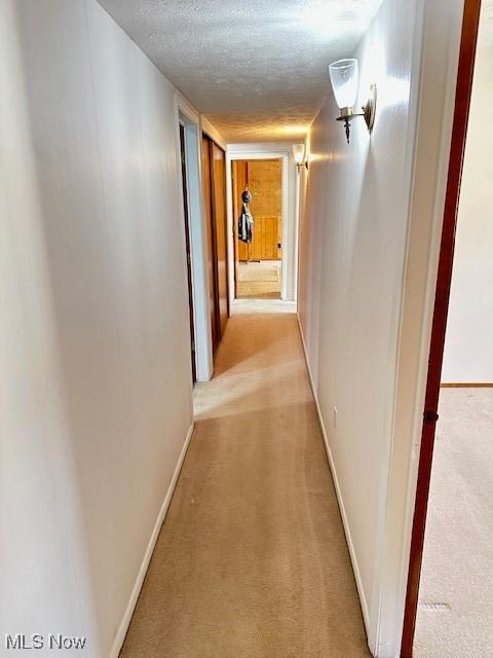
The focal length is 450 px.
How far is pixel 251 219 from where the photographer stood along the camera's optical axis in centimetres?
868

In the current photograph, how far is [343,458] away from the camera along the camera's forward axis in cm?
219

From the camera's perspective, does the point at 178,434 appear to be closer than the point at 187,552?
No

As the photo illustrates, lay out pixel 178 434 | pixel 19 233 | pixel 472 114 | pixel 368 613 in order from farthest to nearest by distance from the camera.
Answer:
pixel 472 114, pixel 178 434, pixel 368 613, pixel 19 233

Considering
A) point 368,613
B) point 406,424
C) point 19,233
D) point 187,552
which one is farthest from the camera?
point 187,552

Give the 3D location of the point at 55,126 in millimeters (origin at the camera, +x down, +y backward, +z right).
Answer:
(-518, -1153, -489)

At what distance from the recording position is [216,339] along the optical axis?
4660mm

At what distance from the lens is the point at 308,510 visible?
7.40ft

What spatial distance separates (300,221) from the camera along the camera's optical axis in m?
5.54

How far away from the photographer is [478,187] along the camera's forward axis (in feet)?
10.7

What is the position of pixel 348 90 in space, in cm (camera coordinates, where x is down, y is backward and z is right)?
(-92, -173, 39)

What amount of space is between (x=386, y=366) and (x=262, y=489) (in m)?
1.33

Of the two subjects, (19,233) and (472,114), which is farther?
(472,114)

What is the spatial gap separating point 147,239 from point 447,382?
2.80 meters

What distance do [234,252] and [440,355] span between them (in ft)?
18.7

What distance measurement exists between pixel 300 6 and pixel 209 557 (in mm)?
2127

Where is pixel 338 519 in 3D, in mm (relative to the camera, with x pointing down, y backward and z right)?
(926, -2182, 447)

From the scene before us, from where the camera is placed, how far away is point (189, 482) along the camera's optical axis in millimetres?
2500

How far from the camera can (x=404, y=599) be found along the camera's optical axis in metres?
1.46

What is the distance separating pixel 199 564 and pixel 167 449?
0.61 meters

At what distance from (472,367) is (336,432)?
1.81 m

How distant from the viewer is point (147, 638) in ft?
5.25

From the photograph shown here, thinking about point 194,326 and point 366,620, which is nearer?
point 366,620
